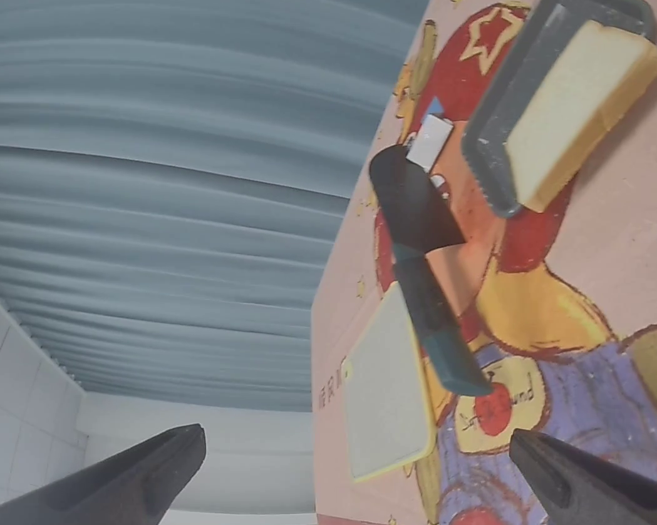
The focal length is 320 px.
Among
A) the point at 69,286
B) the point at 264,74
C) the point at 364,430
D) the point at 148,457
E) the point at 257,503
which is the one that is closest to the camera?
the point at 148,457

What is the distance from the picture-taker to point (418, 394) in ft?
0.939

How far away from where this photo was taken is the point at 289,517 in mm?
2663

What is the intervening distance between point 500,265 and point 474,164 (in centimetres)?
8.4

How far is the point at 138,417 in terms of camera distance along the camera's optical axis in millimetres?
3143

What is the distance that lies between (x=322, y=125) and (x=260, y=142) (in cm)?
22.7

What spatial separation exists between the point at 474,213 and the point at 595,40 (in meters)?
0.154

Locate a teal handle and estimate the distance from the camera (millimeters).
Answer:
[435, 300], 204 millimeters

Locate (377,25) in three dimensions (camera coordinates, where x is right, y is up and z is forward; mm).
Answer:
(127, 673, 794)

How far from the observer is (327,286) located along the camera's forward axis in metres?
0.780

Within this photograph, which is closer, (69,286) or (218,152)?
(218,152)

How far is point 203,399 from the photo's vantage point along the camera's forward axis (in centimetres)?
318.7

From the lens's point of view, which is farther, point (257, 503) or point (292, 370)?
point (257, 503)

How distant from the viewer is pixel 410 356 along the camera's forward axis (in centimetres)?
31.5

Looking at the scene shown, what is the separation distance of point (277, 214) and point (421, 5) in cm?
90.2

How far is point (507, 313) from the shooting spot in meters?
0.197

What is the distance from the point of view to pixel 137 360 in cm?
242.3

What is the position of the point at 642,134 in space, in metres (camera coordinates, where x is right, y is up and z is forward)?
(0.151, 0.065, 0.110)

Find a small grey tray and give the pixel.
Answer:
(525, 81)
